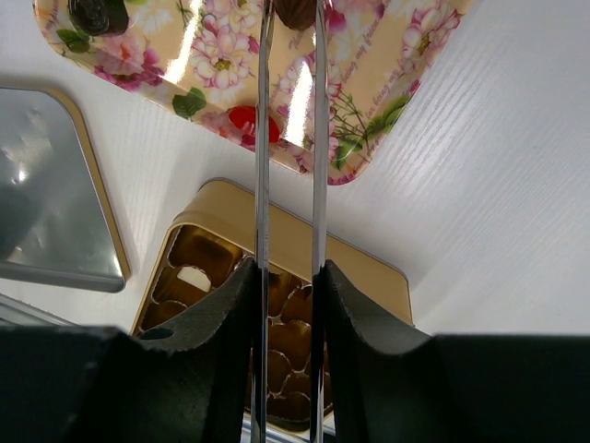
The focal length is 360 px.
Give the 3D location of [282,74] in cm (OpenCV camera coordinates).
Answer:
(-0.8, -8.7, 21.3)

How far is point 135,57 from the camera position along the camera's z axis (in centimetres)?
22.2

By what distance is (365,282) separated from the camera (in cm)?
25.1

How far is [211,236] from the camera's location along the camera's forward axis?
0.267 meters

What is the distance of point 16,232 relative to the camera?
1.076 ft

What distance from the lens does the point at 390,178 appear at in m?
0.240

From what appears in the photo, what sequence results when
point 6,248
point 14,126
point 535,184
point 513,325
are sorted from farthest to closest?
point 6,248 → point 513,325 → point 14,126 → point 535,184

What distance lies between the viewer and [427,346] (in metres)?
0.036

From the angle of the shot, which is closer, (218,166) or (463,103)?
(463,103)

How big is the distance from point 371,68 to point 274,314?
0.171 meters

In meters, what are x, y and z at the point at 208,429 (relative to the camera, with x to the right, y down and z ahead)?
(-0.016, 0.039, 0.067)

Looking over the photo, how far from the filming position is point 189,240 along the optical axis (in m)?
0.252

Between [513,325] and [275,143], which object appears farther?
[513,325]

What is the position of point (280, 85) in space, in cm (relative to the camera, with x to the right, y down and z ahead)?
(-0.9, -8.1, 21.6)

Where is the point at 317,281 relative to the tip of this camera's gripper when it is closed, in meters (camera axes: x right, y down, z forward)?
(0.011, 0.004, -0.016)

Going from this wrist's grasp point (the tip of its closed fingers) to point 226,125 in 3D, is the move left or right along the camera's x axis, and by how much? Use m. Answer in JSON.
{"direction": "left", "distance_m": 0.041}

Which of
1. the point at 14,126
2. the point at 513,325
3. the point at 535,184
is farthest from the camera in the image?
the point at 513,325

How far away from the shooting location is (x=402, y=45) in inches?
7.66

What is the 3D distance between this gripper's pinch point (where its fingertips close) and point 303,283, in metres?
0.096

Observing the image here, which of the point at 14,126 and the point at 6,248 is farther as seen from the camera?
the point at 6,248

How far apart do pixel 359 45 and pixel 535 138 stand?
0.385ft

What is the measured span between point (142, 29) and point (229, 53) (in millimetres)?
54

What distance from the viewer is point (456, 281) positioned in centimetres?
27.8

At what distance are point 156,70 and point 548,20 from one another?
0.720ft

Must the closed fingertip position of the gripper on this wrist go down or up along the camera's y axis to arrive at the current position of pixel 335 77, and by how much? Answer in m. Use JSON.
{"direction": "up", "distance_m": 0.101}

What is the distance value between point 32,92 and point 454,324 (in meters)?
0.365

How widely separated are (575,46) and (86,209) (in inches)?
13.66
